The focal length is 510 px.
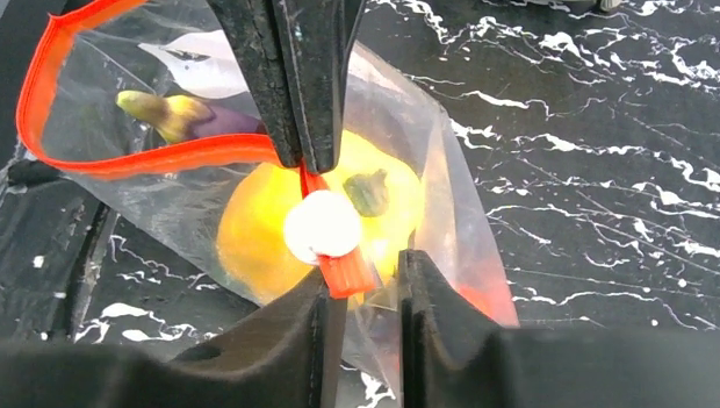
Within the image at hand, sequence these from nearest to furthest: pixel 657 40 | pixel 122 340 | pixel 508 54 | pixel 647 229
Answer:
pixel 122 340 → pixel 647 229 → pixel 508 54 → pixel 657 40

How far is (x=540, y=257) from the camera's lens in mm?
393

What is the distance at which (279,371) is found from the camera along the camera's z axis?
0.07 m

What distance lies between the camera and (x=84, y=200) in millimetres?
373

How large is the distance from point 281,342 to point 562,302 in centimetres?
34.8

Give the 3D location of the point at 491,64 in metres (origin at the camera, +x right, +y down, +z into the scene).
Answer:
(0.127, -0.134, 0.473)

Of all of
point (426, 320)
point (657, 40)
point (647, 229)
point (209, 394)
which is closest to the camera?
point (209, 394)

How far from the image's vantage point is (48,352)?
35 mm

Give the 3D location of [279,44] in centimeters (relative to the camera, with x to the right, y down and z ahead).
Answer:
(-1.5, -3.0, 9.7)

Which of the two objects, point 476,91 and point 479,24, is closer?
point 476,91

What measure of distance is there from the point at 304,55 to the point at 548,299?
0.34m

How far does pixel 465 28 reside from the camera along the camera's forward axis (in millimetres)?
489

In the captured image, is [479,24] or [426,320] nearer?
[426,320]

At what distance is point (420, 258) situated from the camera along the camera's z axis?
0.430 ft

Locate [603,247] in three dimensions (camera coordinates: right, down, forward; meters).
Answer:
(0.203, 0.036, 0.404)

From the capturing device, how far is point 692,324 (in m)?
0.38

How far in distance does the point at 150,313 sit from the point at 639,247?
382 mm

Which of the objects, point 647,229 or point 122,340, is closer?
point 122,340

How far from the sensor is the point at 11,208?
0.36 m

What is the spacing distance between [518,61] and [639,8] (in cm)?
18.6

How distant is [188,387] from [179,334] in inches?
12.55

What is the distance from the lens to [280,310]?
0.315 ft
